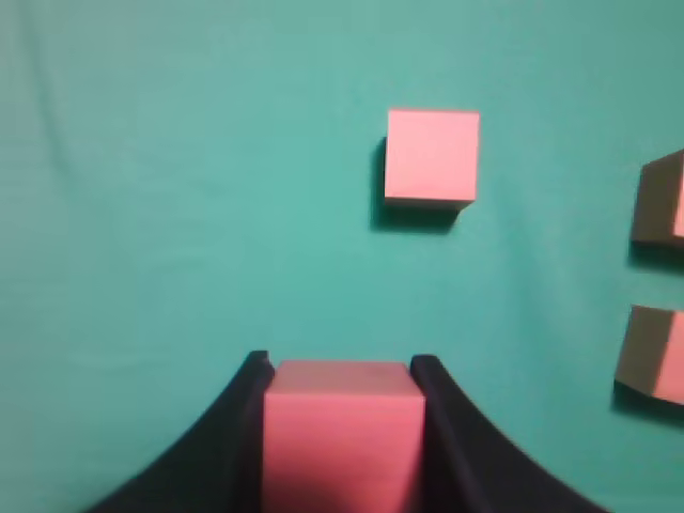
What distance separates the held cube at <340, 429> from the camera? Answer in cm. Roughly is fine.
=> 10cm
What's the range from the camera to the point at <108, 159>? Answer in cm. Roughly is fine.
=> 21cm
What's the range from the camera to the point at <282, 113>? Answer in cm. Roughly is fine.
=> 20cm
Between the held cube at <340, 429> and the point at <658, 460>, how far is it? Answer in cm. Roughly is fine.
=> 16cm
